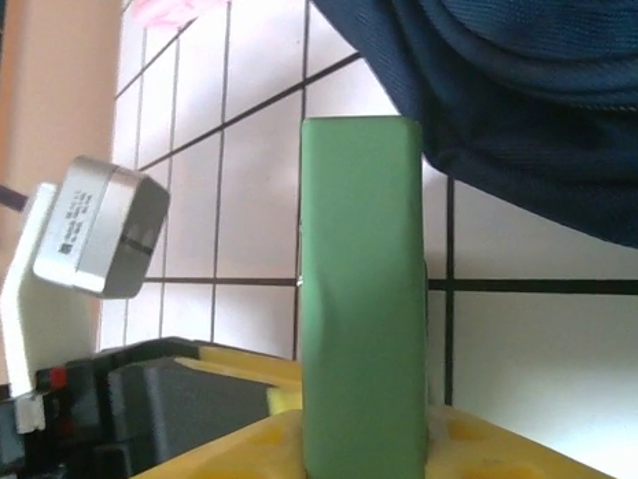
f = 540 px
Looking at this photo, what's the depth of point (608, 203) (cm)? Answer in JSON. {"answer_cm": 8.5}
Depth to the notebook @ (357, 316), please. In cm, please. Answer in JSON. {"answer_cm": 7.3}
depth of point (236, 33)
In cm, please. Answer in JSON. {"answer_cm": 35.1}
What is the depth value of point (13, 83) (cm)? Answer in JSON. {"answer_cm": 61.4}
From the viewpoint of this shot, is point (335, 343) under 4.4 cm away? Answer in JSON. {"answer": false}
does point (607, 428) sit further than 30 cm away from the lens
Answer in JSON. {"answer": false}
